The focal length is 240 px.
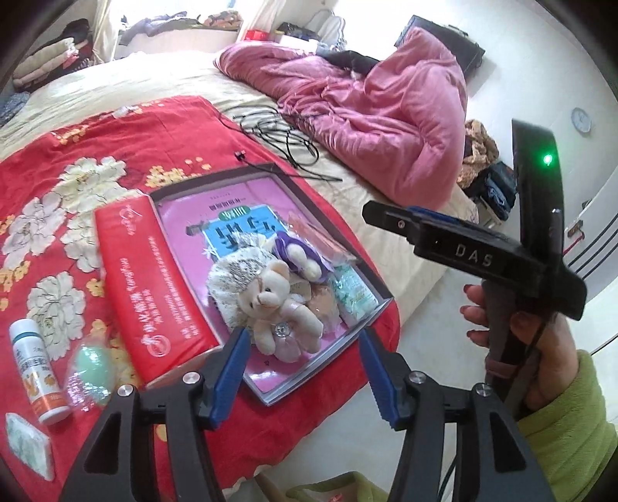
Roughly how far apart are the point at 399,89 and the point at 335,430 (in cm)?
102.0

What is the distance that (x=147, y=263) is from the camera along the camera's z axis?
0.547 ft

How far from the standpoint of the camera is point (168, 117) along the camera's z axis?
1.355 feet

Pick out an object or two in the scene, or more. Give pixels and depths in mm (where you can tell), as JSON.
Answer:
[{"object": "purple-dressed plush", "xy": [297, 256], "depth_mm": 228}, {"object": "white bottle", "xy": [34, 359]}, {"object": "bagged green sponge", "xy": [92, 370]}, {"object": "cream teddy bear", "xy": [270, 304], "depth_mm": 187}, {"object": "shallow grey box", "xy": [356, 260], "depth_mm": 338}, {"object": "small white pack", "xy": [27, 443]}]

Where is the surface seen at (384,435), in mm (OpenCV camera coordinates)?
(288, 615, 690)

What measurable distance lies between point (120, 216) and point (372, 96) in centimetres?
67.4

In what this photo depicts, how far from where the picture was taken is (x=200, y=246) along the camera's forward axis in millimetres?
285

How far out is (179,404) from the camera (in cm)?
6.2

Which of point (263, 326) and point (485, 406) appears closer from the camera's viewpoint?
point (485, 406)

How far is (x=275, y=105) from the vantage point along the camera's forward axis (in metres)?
0.669

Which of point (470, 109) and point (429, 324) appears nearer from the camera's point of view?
point (429, 324)

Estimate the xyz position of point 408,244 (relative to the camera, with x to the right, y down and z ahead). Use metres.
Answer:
(0.218, -0.054, 0.474)

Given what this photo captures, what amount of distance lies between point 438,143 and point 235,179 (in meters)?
0.407

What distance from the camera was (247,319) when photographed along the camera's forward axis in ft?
0.682

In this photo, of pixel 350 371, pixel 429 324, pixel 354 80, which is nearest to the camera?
pixel 350 371

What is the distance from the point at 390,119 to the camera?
46.6cm

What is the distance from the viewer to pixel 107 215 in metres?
0.165

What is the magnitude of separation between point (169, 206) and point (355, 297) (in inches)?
11.28
